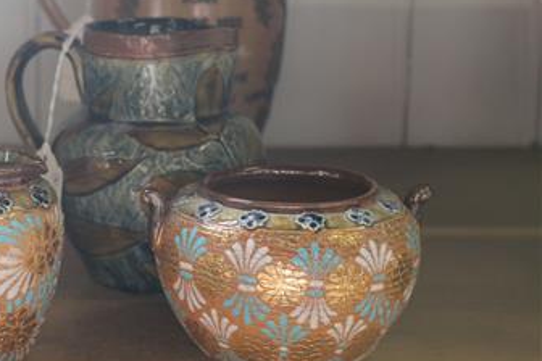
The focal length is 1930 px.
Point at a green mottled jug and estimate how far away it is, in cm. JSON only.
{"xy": [136, 131], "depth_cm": 93.7}
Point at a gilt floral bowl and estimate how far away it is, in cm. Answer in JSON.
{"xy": [286, 266], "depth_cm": 81.8}
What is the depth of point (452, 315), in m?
0.937
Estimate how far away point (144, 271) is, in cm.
95.1
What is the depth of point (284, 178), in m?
0.894
